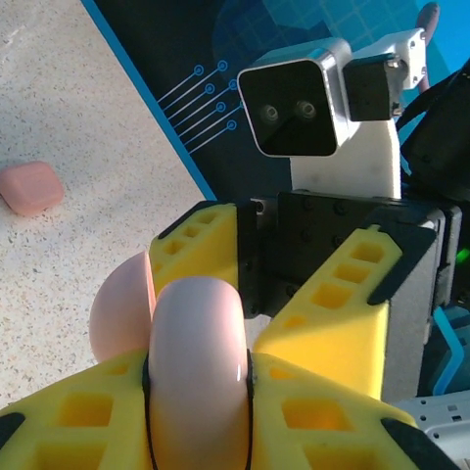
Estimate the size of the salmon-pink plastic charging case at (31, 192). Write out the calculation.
Physical size ≈ 4.4 cm
Edge pixels: (18, 165), (41, 211)
Size in the image = sqrt((41 - 18)^2 + (211 - 165)^2) = 51 px
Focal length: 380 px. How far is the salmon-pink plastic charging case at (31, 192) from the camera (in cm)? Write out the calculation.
Distance from the camera = focal length * physical size / size in the image = 380 * 4.4 / 51 = 32.8 cm
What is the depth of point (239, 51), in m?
0.633
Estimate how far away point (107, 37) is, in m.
0.675
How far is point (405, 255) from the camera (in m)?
0.118
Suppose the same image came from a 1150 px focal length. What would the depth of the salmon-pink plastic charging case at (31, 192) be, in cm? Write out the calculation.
Distance from the camera = focal length * physical size / size in the image = 1150 * 4.4 / 51 = 99.2 cm
